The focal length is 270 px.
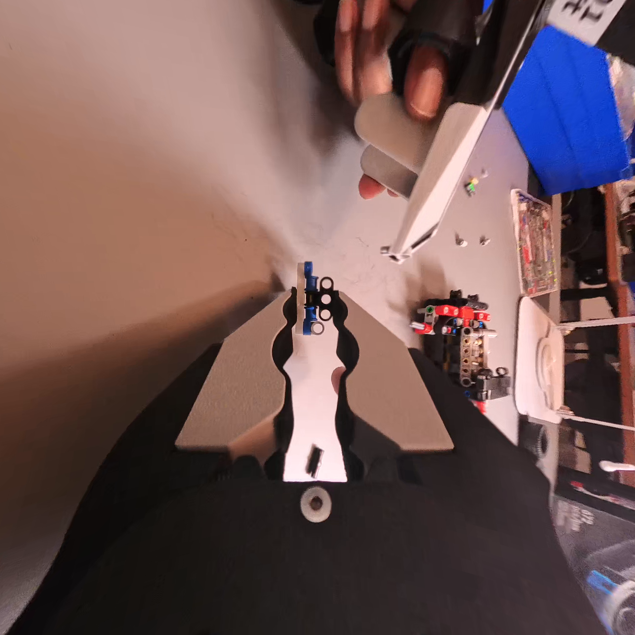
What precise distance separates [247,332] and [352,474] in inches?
5.23

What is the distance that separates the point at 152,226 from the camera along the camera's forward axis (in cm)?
11.8

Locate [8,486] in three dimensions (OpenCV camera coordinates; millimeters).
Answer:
(-103, 56, 89)

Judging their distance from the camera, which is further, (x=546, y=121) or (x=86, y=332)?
(x=546, y=121)

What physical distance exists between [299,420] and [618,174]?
61.3 centimetres

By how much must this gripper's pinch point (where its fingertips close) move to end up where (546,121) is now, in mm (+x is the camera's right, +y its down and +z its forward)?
(324, -263, 224)

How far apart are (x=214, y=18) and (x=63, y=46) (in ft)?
0.250

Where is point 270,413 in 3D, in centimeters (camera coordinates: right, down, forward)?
(-1.2, 2.5, 7.0)

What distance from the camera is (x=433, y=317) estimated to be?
0.216m

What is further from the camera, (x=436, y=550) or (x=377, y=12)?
(x=377, y=12)

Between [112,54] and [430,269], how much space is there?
0.246 m

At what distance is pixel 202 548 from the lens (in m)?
0.044

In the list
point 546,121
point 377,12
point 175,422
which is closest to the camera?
point 175,422

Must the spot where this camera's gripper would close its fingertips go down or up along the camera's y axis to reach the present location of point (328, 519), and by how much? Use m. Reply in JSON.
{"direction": "down", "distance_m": 0.051}

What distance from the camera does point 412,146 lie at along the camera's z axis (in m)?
0.126

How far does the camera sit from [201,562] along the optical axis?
0.140 feet

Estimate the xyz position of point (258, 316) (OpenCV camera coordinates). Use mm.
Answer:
(-24, -1, 110)

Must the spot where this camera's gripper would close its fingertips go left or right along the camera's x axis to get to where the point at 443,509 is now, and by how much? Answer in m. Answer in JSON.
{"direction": "right", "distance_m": 0.023}

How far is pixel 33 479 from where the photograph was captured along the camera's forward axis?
93 mm

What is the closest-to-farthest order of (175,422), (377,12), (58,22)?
1. (175,422)
2. (58,22)
3. (377,12)

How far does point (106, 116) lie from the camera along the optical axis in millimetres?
110

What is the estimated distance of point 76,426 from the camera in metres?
0.100

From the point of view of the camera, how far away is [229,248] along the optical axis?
138 mm

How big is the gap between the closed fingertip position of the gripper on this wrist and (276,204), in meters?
0.057

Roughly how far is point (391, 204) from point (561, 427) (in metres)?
1.989

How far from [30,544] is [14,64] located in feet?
0.551

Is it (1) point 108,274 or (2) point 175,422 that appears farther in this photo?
(1) point 108,274
